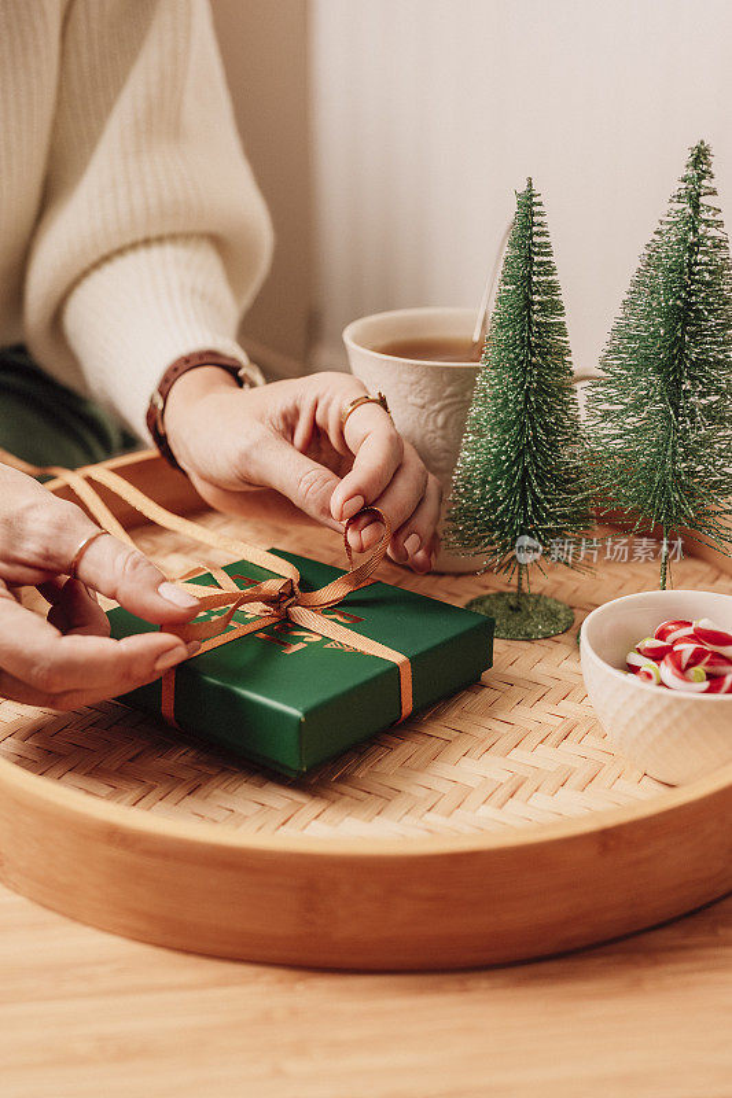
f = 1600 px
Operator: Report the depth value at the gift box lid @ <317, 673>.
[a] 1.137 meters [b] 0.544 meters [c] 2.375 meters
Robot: [b]
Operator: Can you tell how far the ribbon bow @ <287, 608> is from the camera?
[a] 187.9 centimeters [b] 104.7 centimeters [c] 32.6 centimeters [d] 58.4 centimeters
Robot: [d]
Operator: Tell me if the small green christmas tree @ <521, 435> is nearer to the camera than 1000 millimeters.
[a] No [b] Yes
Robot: [b]
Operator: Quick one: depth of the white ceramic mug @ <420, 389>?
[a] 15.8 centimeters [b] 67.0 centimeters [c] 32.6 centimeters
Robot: [b]
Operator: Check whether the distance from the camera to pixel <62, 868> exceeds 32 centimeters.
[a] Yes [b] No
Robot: [a]
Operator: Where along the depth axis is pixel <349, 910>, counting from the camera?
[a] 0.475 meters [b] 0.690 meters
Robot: [a]
